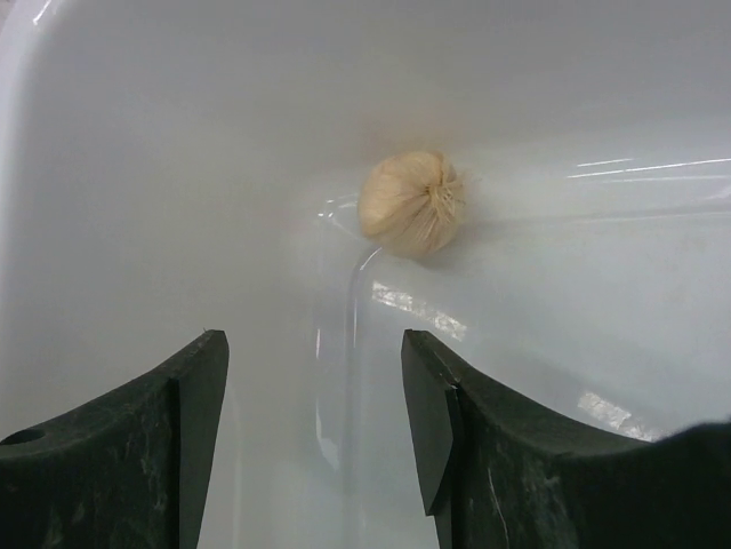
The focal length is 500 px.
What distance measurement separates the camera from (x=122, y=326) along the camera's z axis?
15.6 cm

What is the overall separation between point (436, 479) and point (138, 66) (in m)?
0.142

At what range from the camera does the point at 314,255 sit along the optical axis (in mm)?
253

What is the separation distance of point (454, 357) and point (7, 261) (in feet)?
0.386

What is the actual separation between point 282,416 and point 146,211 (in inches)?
5.06

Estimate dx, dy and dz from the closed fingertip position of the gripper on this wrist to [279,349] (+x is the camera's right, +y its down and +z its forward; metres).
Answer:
(-0.029, 0.019, 0.100)

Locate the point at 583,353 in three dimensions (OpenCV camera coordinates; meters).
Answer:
(0.088, 0.032, 0.205)

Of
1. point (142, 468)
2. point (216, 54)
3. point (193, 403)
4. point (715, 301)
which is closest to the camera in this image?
point (142, 468)

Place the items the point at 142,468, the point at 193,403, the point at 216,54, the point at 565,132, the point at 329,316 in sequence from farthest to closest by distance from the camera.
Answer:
the point at 329,316 > the point at 565,132 > the point at 216,54 > the point at 193,403 > the point at 142,468

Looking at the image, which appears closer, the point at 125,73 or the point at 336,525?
the point at 125,73

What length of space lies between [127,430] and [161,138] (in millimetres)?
119

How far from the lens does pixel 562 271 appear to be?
0.212 meters

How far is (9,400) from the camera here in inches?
4.85

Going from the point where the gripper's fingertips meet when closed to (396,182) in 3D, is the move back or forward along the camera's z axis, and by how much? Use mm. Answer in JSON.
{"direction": "forward", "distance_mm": 47}

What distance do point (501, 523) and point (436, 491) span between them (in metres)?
0.040

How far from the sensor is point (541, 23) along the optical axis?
6.15 inches

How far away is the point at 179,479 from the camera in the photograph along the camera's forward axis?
99 millimetres

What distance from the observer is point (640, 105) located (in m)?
0.198

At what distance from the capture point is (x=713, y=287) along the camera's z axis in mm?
193

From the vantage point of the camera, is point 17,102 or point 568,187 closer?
point 17,102

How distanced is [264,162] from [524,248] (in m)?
0.120

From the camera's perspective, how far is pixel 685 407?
0.190 metres

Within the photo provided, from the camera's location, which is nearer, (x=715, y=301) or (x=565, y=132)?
(x=715, y=301)

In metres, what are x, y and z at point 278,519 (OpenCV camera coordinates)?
(-0.043, 0.121, 0.240)

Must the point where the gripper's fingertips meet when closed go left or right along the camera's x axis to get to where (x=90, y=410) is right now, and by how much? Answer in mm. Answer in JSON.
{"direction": "left", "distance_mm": 34}

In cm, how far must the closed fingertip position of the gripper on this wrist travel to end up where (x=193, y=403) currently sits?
4.7

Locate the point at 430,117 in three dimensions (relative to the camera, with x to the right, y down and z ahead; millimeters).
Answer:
(26, -64, 204)
